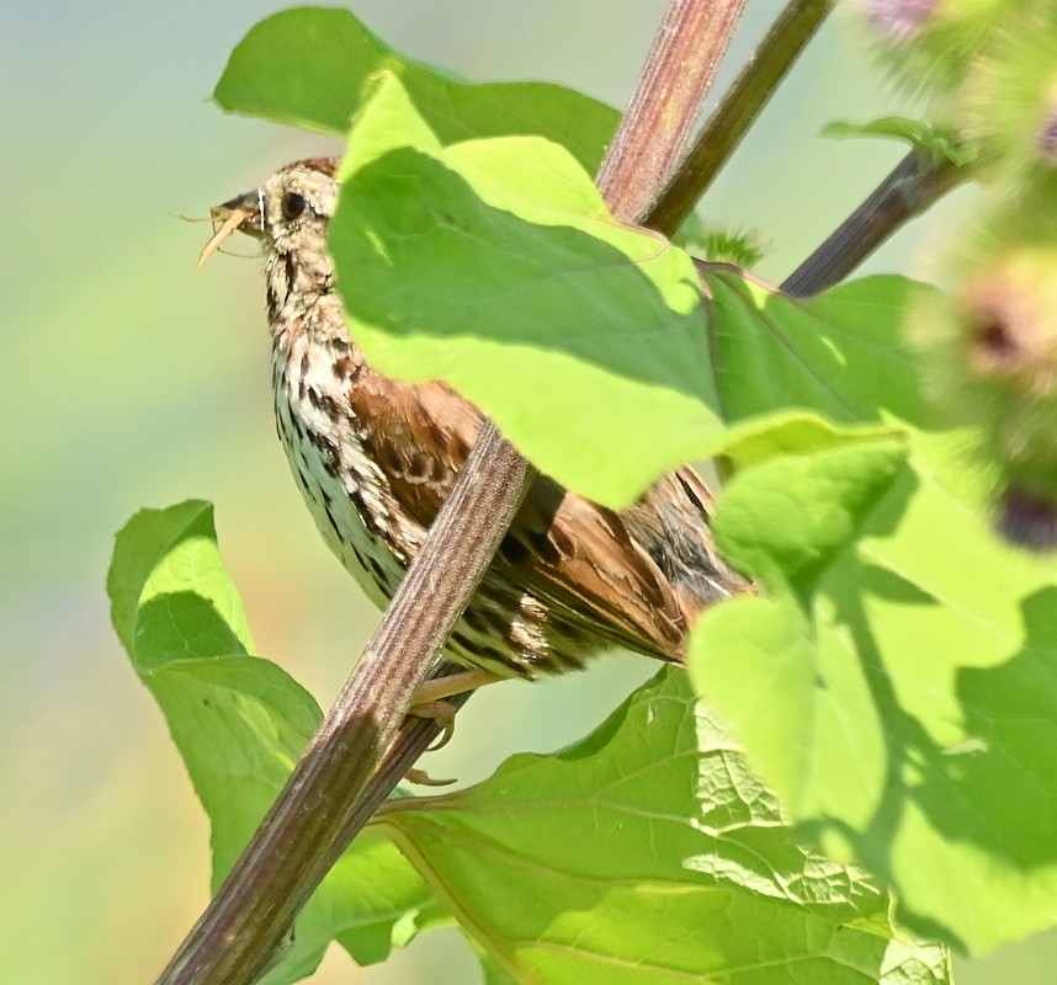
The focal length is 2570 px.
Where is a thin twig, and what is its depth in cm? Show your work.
Pixel: (876, 222)
Endpoints: (787, 293), (950, 163)
Span in pixels = sqrt((950 - 787)**2 + (293 - 163)**2) = 208 px
Physical span ~ 3.6 cm
Distance = focal length * physical span / span in pixels = 2570 * 3.6 / 208 = 44.5 cm
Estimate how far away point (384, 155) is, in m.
0.341
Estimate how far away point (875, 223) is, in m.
0.439
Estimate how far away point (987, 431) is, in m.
0.309
